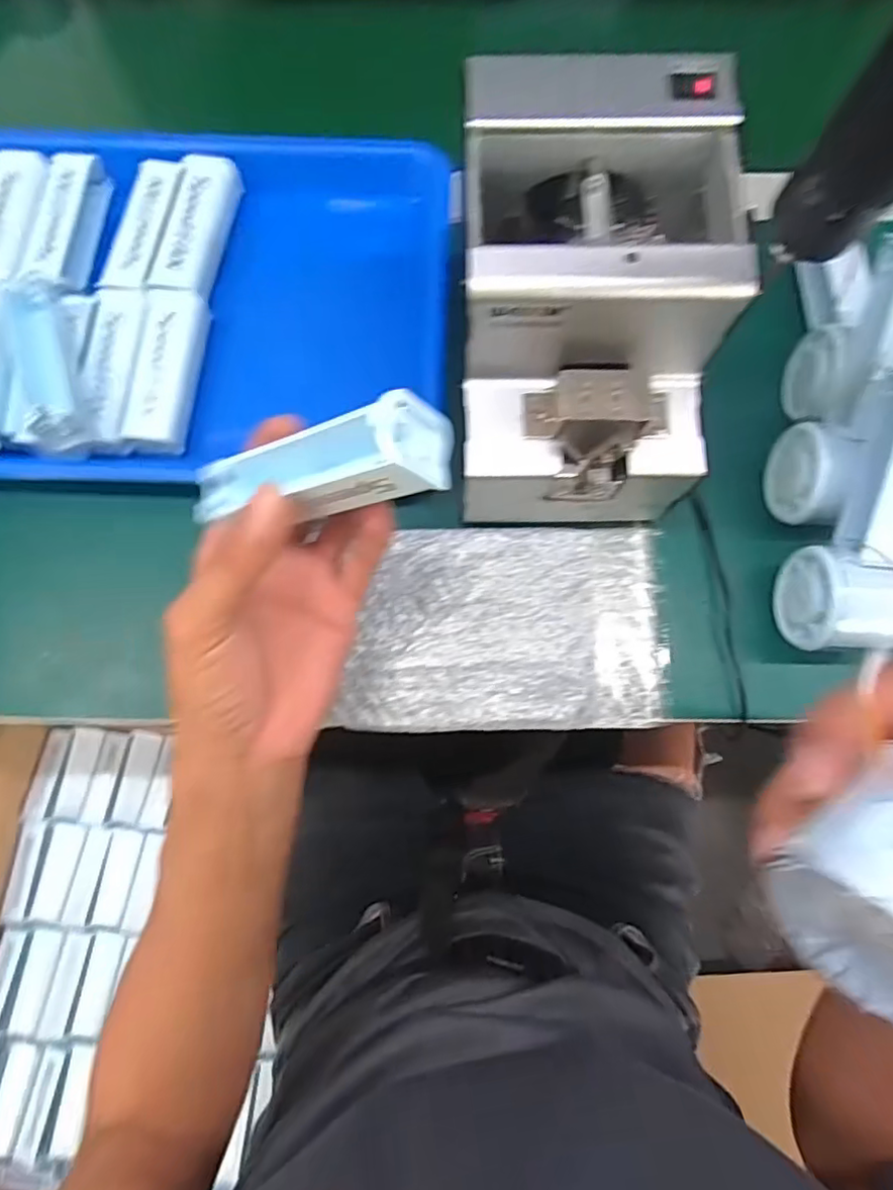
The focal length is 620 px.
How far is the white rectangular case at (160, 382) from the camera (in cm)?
38.9
